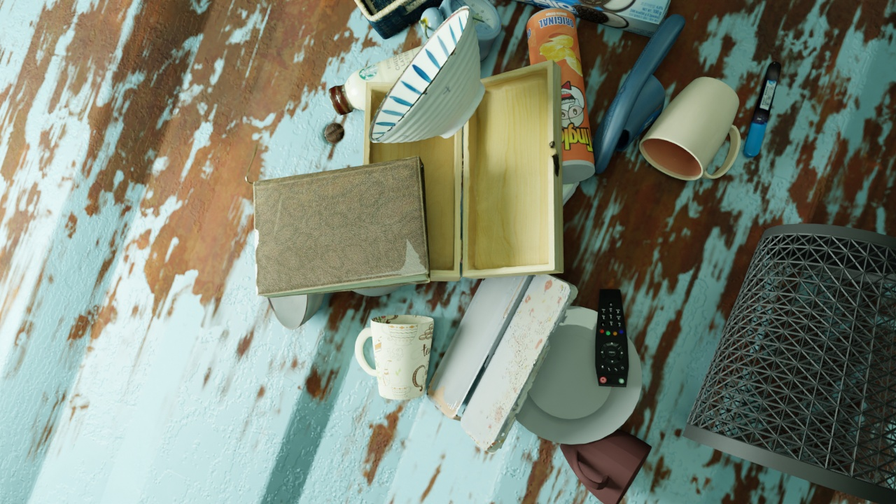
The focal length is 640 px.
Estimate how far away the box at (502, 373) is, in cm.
78.1
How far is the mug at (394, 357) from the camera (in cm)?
83.9
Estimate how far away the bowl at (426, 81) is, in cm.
71.4
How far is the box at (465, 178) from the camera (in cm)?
78.1
